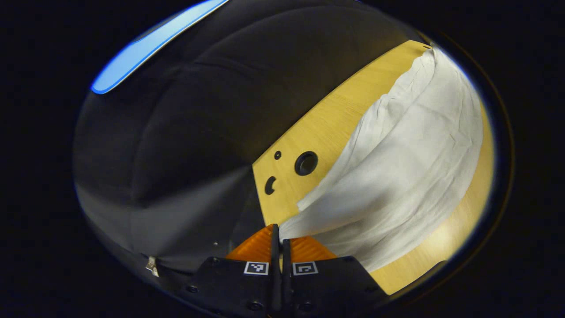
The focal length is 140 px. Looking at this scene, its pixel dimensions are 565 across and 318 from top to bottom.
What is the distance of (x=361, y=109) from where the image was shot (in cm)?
24.4

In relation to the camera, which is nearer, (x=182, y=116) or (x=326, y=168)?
(x=182, y=116)

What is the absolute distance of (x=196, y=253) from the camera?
27.4cm

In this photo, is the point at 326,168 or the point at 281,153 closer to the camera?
the point at 326,168

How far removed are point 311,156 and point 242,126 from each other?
0.154 meters

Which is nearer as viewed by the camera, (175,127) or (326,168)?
(175,127)

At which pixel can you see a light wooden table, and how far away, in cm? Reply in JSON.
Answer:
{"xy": [326, 128], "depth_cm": 28.6}

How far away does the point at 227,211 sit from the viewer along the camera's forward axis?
0.340 metres

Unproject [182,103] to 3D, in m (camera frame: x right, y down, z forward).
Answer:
(-0.145, -0.099, 0.150)

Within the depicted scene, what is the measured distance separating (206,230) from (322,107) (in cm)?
47.2

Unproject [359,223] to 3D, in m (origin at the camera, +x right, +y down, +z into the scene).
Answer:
(0.102, 0.090, 0.151)

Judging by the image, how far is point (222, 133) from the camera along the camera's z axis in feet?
0.781

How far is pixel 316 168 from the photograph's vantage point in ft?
0.872

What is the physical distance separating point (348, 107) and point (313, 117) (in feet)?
0.294

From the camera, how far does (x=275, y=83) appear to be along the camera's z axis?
8.18 inches

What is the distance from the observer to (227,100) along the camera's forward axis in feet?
0.621

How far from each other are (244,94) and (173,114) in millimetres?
119

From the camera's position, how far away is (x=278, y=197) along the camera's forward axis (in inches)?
11.74
